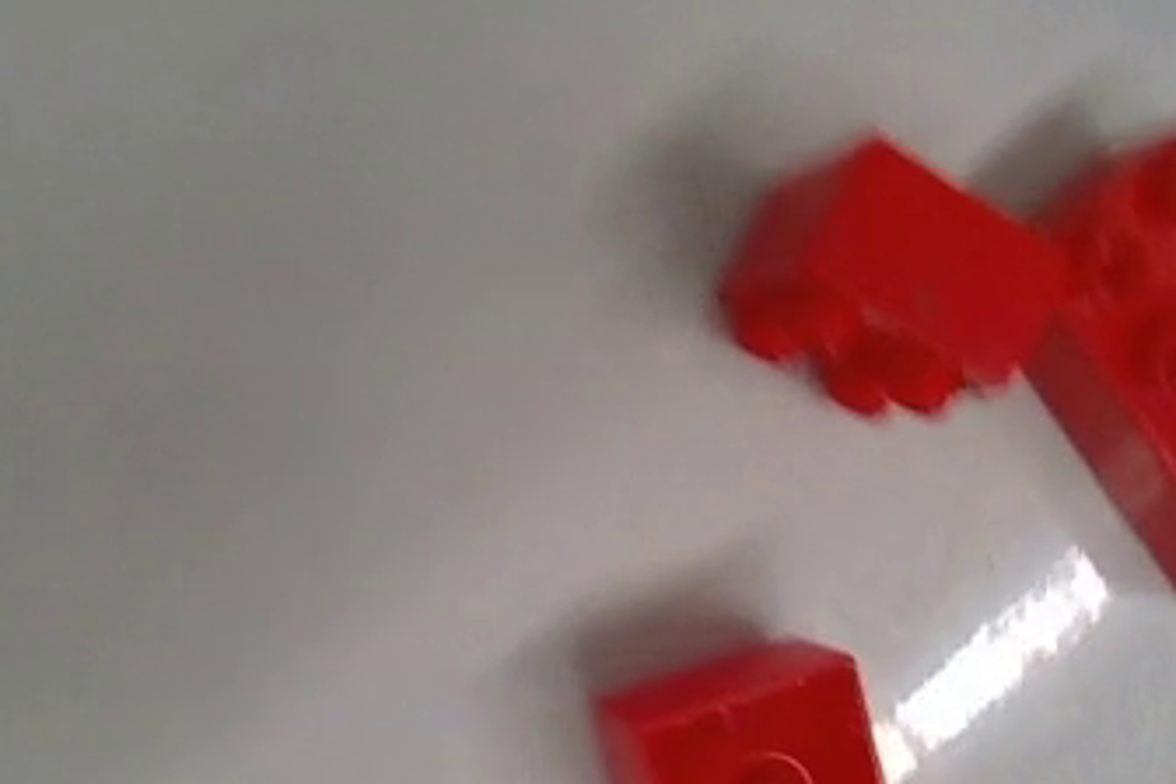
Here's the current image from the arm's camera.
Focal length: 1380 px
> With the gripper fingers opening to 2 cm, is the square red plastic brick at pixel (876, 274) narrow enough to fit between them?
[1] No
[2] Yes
[1]
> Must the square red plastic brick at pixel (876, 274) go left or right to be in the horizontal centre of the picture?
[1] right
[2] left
[2]
